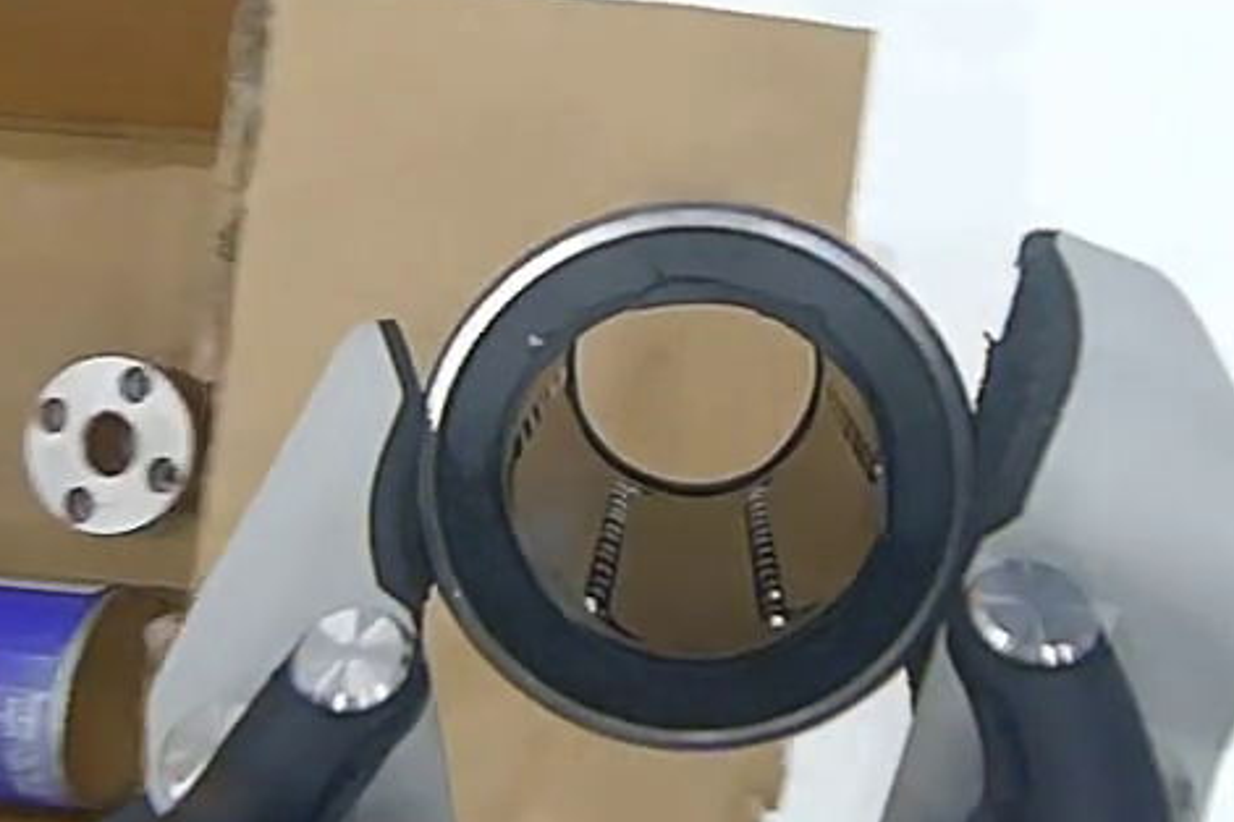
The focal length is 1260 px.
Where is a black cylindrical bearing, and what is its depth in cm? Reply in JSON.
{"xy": [682, 613], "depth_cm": 12.4}
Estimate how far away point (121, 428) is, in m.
0.398
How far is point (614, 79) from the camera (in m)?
0.246
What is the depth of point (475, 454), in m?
0.115
